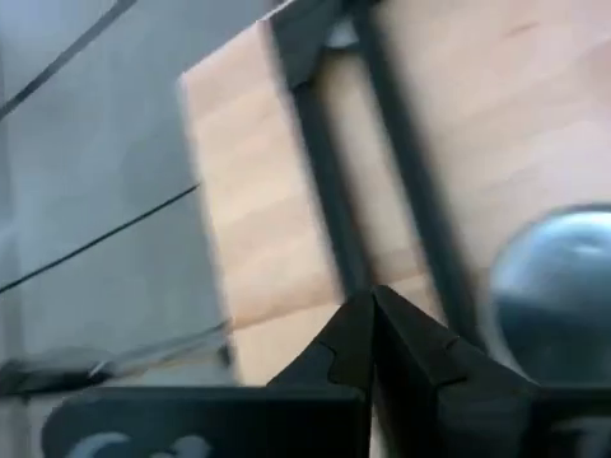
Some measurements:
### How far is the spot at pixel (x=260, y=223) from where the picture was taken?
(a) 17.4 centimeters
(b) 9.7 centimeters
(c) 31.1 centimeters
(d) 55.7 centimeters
(c)

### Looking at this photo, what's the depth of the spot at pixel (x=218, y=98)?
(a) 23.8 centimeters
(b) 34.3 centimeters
(b)

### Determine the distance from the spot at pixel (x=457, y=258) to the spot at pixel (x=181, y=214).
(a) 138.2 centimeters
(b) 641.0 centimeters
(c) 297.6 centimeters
(a)

